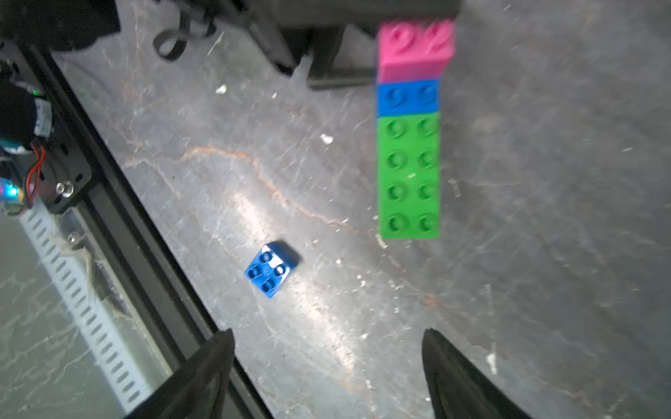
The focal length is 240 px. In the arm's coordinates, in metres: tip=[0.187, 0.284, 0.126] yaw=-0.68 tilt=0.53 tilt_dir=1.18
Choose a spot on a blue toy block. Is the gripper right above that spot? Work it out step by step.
Blue toy block: at (409, 98)
Where the gripper would land: (352, 277)
Error right in the picture ≈ 0.036 m
Error up in the picture ≈ 0.106 m
Picture right, in the arm's axes = (cos(yaw), sin(yaw)) = (cos(-0.68), sin(-0.68)) = (0.778, -0.629)
Picture up, in the arm's axes = (-sin(yaw), cos(yaw)) = (0.629, 0.778)
Move = error right * picture right + error up * picture up = 0.036 * (0.778, -0.629) + 0.106 * (0.629, 0.778) = (0.095, 0.060) m
New position = tip + move = (0.187, 0.284) + (0.095, 0.060) = (0.282, 0.344) m
Length of the move = sqrt(0.095^2 + 0.060^2) = 0.112 m
Lined up (within 0.02 m)? 0.112 >= 0.02, so no
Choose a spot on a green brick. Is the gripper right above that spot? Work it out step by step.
Green brick: at (409, 134)
Where the gripper would land: (352, 277)
Error right in the picture ≈ 0.036 m
Error up in the picture ≈ 0.089 m
Picture right, in the arm's axes = (cos(yaw), sin(yaw)) = (cos(-0.68), sin(-0.68)) = (0.778, -0.629)
Picture up, in the arm's axes = (-sin(yaw), cos(yaw)) = (0.629, 0.778)
Move = error right * picture right + error up * picture up = 0.036 * (0.778, -0.629) + 0.089 * (0.629, 0.778) = (0.084, 0.047) m
New position = tip + move = (0.187, 0.284) + (0.084, 0.047) = (0.271, 0.331) m
Length of the move = sqrt(0.084^2 + 0.047^2) = 0.096 m
Lined up (within 0.02 m)? 0.096 >= 0.02, so no
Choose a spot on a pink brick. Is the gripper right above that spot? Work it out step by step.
Pink brick: at (416, 47)
Where the gripper would land: (352, 277)
Error right in the picture ≈ 0.036 m
Error up in the picture ≈ 0.121 m
Picture right, in the arm's axes = (cos(yaw), sin(yaw)) = (cos(-0.68), sin(-0.68)) = (0.778, -0.629)
Picture up, in the arm's axes = (-sin(yaw), cos(yaw)) = (0.629, 0.778)
Move = error right * picture right + error up * picture up = 0.036 * (0.778, -0.629) + 0.121 * (0.629, 0.778) = (0.104, 0.071) m
New position = tip + move = (0.187, 0.284) + (0.104, 0.071) = (0.291, 0.355) m
Length of the move = sqrt(0.104^2 + 0.071^2) = 0.126 m
Lined up (within 0.02 m)? 0.126 >= 0.02, so no
